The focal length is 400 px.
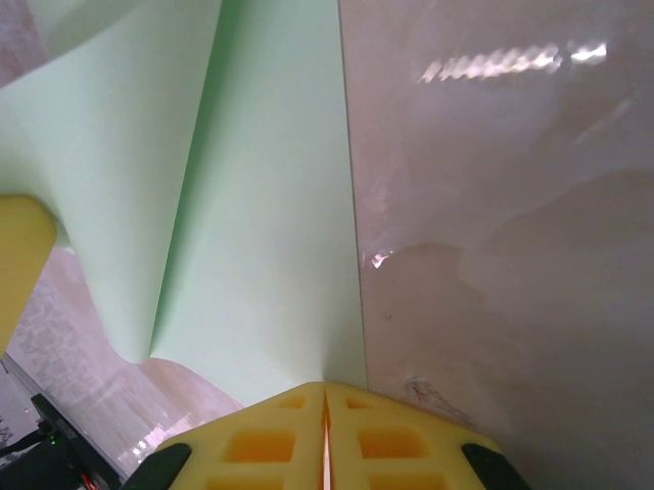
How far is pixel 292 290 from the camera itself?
84 millimetres

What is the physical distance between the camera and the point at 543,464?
0.205ft

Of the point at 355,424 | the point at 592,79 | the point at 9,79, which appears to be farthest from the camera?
the point at 9,79

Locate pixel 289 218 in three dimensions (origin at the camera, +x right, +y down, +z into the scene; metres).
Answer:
(-0.007, -0.006, 0.076)

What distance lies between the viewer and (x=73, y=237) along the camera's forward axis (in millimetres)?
96

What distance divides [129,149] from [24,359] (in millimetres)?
469

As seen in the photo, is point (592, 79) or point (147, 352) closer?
point (592, 79)

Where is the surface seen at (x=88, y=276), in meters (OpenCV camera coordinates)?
(-0.063, 0.007, 0.106)

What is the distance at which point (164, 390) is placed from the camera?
0.167m

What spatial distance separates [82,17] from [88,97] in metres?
0.026

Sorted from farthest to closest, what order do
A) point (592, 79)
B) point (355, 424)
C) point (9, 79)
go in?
point (9, 79) > point (355, 424) > point (592, 79)

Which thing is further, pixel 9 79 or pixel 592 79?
pixel 9 79

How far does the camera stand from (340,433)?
6.6 centimetres

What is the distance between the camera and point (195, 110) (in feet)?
0.250

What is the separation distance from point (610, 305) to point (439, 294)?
2.2 cm

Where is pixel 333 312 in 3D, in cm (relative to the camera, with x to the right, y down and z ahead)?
(0.1, 1.2, 7.9)

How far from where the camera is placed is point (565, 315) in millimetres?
51

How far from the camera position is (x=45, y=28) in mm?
95

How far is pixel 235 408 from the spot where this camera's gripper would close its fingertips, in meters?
0.049

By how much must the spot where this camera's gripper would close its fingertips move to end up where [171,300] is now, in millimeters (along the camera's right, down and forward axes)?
(-49, -19, 30)

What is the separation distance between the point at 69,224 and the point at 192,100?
0.146ft

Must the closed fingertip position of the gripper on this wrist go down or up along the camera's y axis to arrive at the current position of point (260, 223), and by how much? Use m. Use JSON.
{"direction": "up", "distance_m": 0.041}

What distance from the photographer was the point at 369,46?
53mm

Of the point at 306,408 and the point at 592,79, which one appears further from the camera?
the point at 306,408

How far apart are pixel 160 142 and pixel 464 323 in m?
0.065

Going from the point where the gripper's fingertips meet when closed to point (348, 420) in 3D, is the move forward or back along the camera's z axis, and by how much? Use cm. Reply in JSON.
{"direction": "back", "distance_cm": 2.3}

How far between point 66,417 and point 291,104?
460 mm
